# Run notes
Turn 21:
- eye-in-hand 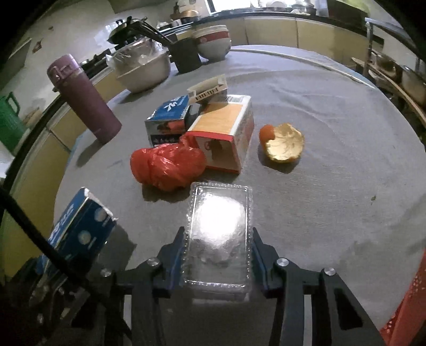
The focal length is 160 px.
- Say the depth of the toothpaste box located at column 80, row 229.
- 3.5 inches.
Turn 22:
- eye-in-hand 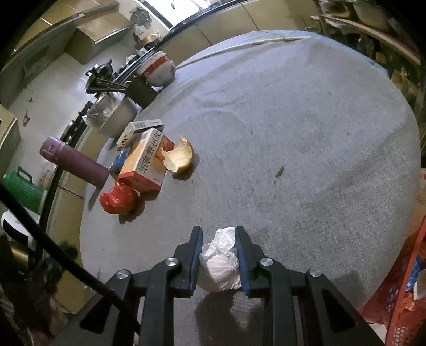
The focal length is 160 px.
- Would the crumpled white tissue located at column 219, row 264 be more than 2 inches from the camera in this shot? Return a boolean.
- True
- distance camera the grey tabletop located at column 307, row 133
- 5.2 inches.
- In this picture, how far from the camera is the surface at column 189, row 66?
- 17.5 inches.
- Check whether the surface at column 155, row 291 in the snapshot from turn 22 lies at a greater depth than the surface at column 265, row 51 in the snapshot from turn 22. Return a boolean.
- False
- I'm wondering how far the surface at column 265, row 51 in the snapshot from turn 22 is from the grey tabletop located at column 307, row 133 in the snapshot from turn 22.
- 10.1 inches.
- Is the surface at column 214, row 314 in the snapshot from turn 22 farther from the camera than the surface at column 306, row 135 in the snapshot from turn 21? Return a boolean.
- False
